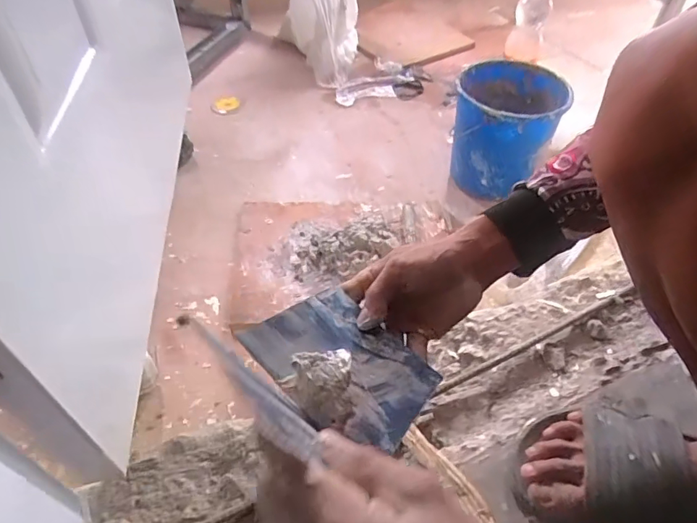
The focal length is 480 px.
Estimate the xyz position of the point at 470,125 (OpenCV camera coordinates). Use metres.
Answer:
(0.272, -0.302, 1.068)

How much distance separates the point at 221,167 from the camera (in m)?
1.27

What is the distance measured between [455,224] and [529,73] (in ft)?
1.51

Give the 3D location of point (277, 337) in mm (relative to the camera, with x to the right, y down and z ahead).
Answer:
(-57, 61, 385)

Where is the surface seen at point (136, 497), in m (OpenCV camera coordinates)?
(-0.211, 0.234, 0.478)

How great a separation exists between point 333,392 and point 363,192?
0.91 m

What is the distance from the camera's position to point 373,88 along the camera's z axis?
5.276 ft

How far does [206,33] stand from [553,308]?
158.0 centimetres

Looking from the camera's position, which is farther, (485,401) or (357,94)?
(357,94)

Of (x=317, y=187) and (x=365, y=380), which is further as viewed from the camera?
(x=317, y=187)

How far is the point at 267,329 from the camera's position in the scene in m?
0.39

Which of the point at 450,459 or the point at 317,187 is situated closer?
the point at 450,459

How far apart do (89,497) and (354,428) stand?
1.033ft

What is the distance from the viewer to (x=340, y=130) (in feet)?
4.60

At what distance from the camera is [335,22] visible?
5.453 feet

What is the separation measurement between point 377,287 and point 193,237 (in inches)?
31.12

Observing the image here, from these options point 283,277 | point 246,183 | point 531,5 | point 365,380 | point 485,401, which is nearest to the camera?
point 365,380

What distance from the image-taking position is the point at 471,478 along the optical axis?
489mm

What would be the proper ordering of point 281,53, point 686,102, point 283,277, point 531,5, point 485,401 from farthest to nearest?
point 281,53
point 531,5
point 283,277
point 485,401
point 686,102

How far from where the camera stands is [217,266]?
1.05 meters

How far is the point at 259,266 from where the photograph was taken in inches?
39.96

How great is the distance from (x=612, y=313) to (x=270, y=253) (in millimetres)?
662

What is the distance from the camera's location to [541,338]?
23.72 inches
